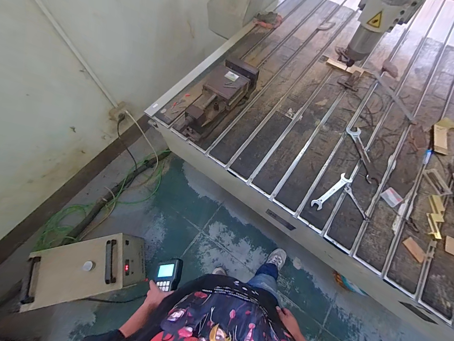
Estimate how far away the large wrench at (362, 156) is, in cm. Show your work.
Edges: (354, 128), (378, 185)
Actual span across the view ~ 24.1 cm
Span in the image = sqrt((378 - 354)**2 + (185 - 128)**2) = 62 px
Focal length ~ 190 px
Depth = focal length * actual span / span in the image = 190 * 24.1 / 62 = 73.9 cm
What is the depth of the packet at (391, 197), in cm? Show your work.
Edges: (384, 190), (398, 204)
Actual span across the view ~ 7.1 cm
Span in the image = sqrt((398 - 384)**2 + (204 - 190)**2) = 20 px
Depth = focal length * actual span / span in the image = 190 * 7.1 / 20 = 67.5 cm
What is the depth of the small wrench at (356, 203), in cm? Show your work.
Edges: (345, 186), (367, 220)
Actual span across the view ~ 14.3 cm
Span in the image = sqrt((367 - 345)**2 + (220 - 186)**2) = 40 px
Depth = focal length * actual span / span in the image = 190 * 14.3 / 40 = 67.9 cm
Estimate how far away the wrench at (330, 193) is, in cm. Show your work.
Edges: (310, 205), (345, 174)
Actual span across the view ~ 16.6 cm
Span in the image = sqrt((345 - 310)**2 + (205 - 174)**2) = 47 px
Depth = focal length * actual span / span in the image = 190 * 16.6 / 47 = 67.1 cm
